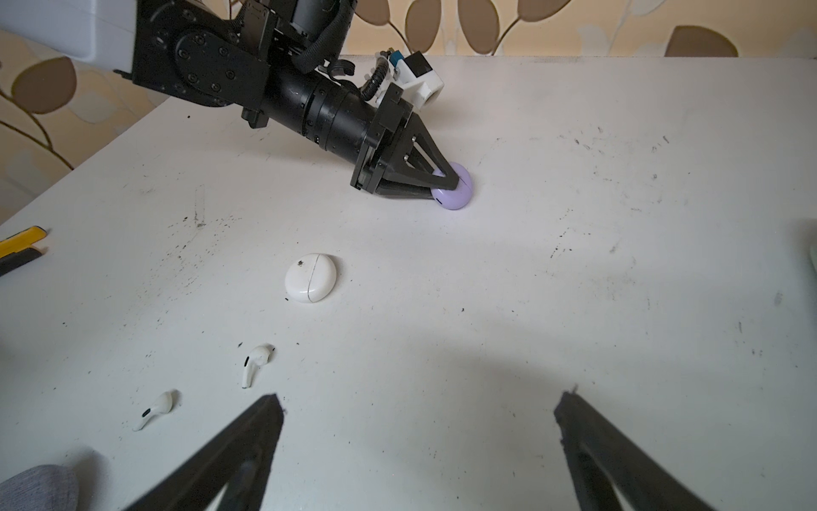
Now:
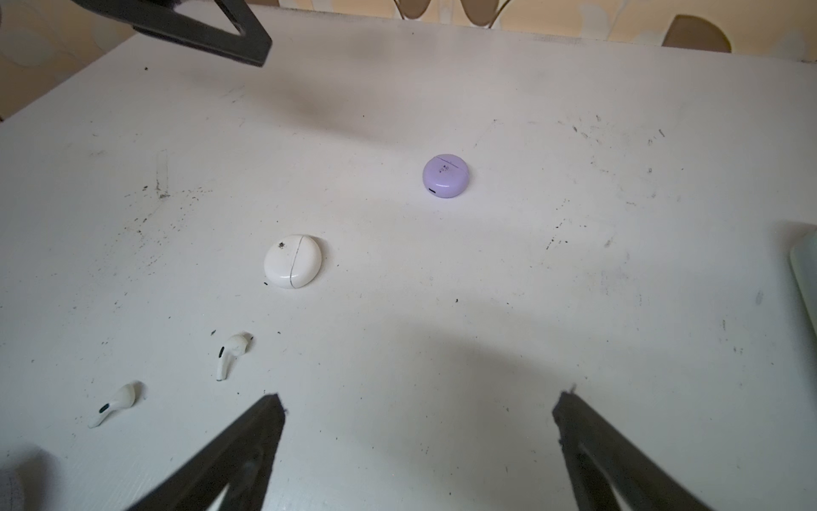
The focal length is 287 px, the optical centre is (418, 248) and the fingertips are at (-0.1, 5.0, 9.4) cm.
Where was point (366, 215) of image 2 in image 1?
[377, 233]
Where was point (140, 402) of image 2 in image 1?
[176, 408]
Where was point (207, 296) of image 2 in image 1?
[235, 311]
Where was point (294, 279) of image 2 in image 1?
[311, 294]
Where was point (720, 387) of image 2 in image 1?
[738, 391]
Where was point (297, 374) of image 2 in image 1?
[314, 381]
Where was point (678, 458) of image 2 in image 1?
[692, 465]
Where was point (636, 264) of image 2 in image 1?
[643, 269]
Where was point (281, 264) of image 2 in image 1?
[299, 280]
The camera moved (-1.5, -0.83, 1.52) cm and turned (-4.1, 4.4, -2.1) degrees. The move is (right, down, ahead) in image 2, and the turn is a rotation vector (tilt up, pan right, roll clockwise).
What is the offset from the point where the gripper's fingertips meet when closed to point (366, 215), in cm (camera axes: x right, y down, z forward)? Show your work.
In image 1: (377, 233)
Lens distortion: small
With the camera's turn undone = (377, 233) rotated by (4.1, -4.4, 2.1) degrees = (355, 210)
Parallax in x = 355 - 366 = -11 px
Pixels from centre = 355 - 418 = -63 px
Depth = (focal length · move right - pixels from centre · move ahead) / parallax = (287 · (-1.5) - (-63) · 1.52) / (-11) = (-430.5 - (-95.76)) / (-11) = -334.74 / (-11) = 30.4 cm
Right of the camera ≈ -5.5 cm
Down from the camera ≈ -3.3 cm
Offset = (right, down, depth) - fingertips = (-5.5, -3.3, 30.4) - (-0.1, 5.0, 9.4) = (-5.4, -8.3, 21.0) cm
Would closing now pinch that exact spot? no
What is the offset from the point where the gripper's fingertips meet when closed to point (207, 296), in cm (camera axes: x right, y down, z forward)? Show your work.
In image 1: (235, 311)
Lens distortion: small, but non-square pixels can throw off triangulation
Depth ≈ 26.3 cm
Right of the camera ≈ -19.5 cm
Down from the camera ≈ 4.1 cm
Offset = (right, down, depth) - fingertips = (-19.5, 4.1, 26.3) - (-0.1, 5.0, 9.4) = (-19.4, -0.9, 16.9) cm
Would closing now pinch that exact spot? no
